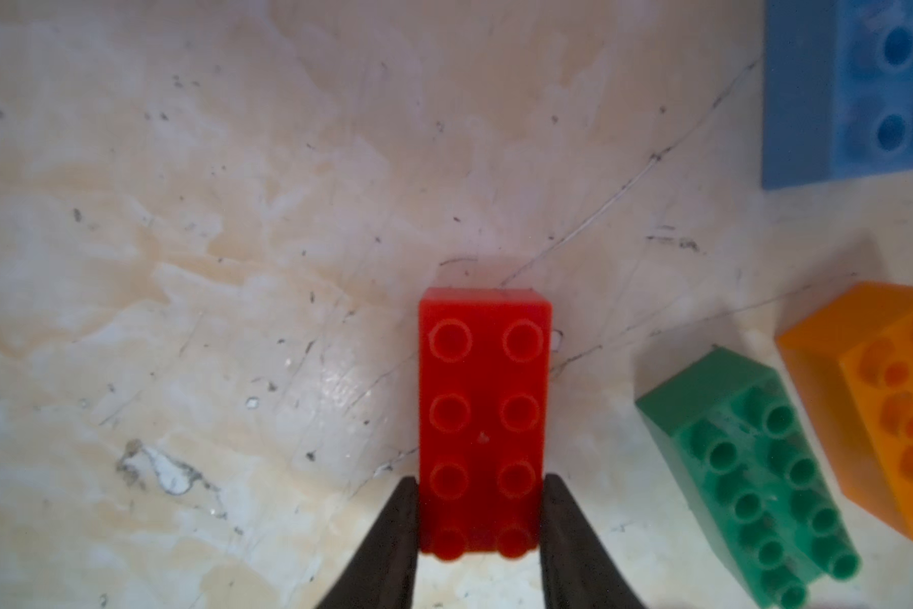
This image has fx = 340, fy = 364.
How far would the fingers have to move in a straight line to touch the blue brick seen at column 862, row 60? 0.133 meters
How far would the fingers have to move in a straight line to touch the orange brick seen at column 872, row 353? 0.110 meters
How far would the fingers have to move in a straight line to touch the green brick seen at column 723, row 421? 0.067 meters
